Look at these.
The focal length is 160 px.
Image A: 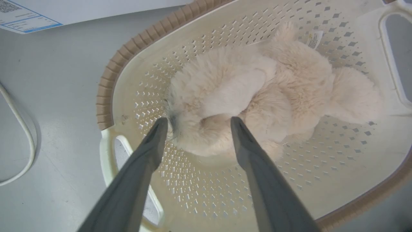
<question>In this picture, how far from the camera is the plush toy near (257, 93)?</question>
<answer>0.153 metres</answer>
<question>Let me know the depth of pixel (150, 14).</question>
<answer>0.266 metres</answer>
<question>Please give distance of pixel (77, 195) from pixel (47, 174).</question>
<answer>0.077 metres</answer>
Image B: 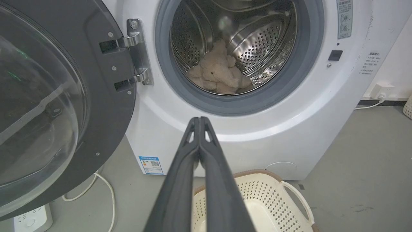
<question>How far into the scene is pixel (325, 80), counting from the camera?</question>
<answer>0.347 metres</answer>
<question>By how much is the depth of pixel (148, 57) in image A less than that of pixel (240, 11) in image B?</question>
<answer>0.458 metres</answer>
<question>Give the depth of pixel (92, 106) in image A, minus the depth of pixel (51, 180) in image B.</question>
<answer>0.065 metres</answer>
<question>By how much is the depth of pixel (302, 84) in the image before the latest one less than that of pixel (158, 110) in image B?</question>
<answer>0.263 metres</answer>
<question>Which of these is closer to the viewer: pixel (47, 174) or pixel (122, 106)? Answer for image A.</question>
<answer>Pixel (122, 106)</answer>
